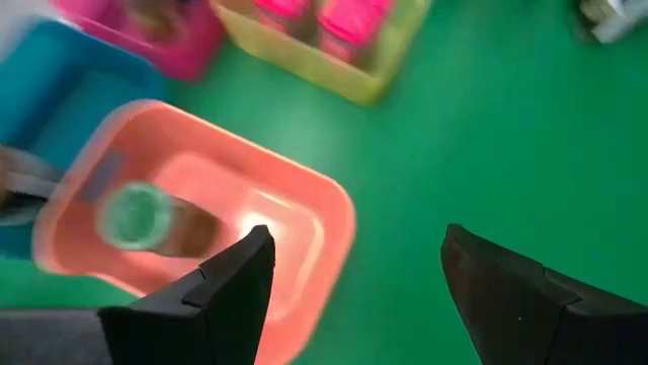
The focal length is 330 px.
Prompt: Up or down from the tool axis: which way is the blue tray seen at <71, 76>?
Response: Up

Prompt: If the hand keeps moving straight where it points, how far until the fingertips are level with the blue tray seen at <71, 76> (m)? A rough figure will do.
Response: 0.25 m

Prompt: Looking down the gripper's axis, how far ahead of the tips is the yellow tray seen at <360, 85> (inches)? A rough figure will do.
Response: 9 in

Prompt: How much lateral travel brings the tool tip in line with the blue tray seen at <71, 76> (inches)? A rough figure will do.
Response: 11 in left

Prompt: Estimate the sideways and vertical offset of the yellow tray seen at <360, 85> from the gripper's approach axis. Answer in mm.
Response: 22 mm right, then 38 mm up

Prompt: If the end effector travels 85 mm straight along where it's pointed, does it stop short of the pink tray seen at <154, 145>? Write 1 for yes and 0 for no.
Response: 1

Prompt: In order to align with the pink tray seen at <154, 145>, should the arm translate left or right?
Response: Left

